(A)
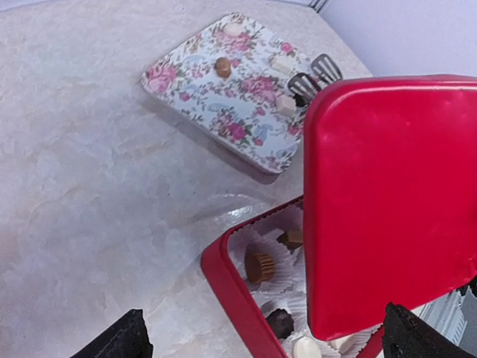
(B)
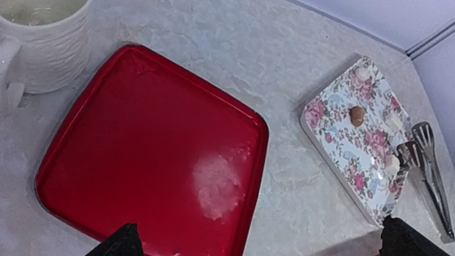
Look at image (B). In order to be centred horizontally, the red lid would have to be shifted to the right.
